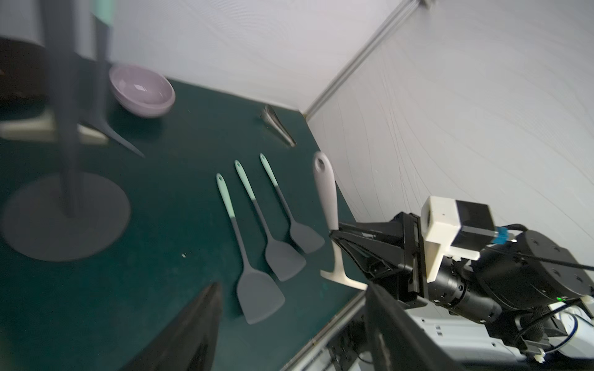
Question: Report the distance the spatula at 285,260 lies ahead of the fingertips along the gripper's heading. Give it in centimetres. Answer in JSON.
Answer: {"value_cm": 30.1}

Question: For alignment with the spatula at 285,260, what lateral step should the arm take? Give it in centimetres. Answer in JSON. Positive means left.
Answer: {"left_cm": 1.8}

